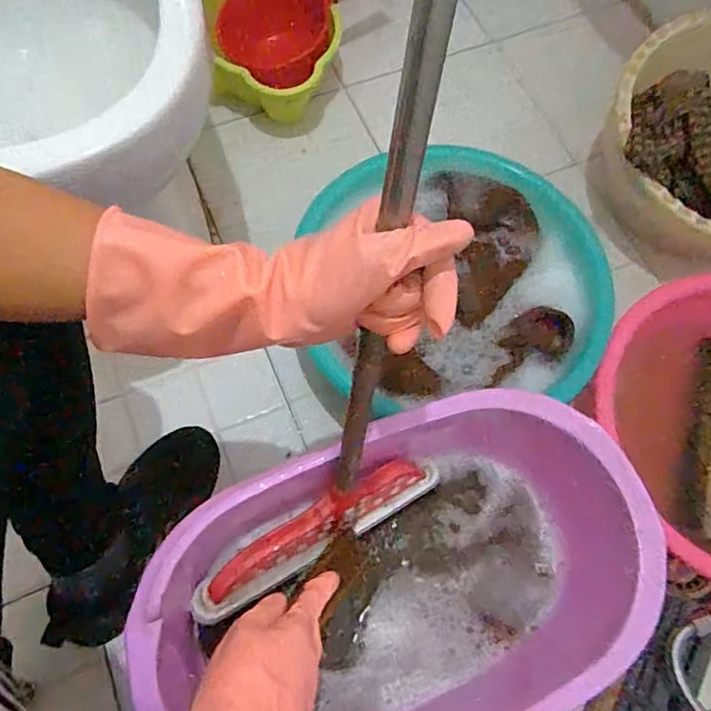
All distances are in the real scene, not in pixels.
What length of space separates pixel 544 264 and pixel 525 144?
35.2cm

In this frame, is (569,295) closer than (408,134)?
No

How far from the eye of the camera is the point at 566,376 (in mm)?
686

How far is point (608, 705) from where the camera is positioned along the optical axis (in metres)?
0.631

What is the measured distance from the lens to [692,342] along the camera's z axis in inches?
31.90

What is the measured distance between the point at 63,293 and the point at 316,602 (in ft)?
1.029

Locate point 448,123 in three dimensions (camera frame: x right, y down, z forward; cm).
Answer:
(17.4, -43.3, 103.1)

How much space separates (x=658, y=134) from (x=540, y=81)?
294 millimetres

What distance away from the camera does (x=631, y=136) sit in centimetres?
76.9

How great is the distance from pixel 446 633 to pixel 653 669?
251mm

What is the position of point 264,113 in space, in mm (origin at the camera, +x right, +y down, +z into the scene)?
(-161, -429, 976)

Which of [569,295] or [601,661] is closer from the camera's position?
[601,661]

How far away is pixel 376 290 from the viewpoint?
310 millimetres

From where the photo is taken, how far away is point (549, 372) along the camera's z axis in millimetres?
696

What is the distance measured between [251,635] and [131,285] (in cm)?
28.0

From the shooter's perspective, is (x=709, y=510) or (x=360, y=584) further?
(x=709, y=510)

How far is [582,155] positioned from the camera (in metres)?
0.979

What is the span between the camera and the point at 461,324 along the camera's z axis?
73.4cm

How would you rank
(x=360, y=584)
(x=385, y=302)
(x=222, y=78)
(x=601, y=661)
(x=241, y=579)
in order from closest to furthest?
(x=385, y=302) → (x=601, y=661) → (x=241, y=579) → (x=360, y=584) → (x=222, y=78)

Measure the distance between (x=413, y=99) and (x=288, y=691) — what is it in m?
0.382

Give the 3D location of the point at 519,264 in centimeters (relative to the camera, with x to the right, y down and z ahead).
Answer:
(23.0, -12.7, 77.3)

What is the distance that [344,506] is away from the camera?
1.749 ft

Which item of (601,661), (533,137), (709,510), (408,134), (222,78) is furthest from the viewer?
(533,137)
